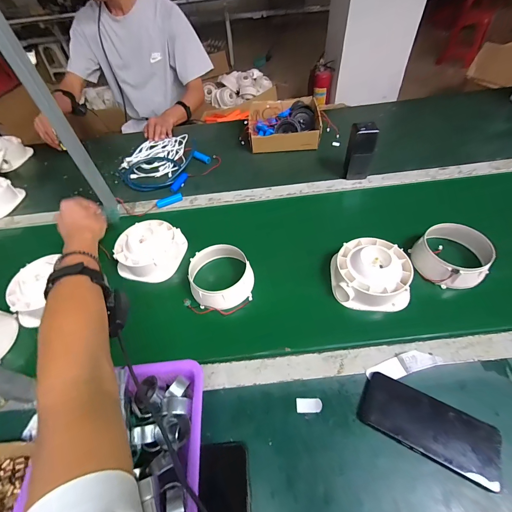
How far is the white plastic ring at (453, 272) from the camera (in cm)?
52.6
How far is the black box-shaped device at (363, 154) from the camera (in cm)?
65.5
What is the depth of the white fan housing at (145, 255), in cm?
59.1
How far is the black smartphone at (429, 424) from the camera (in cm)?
36.4
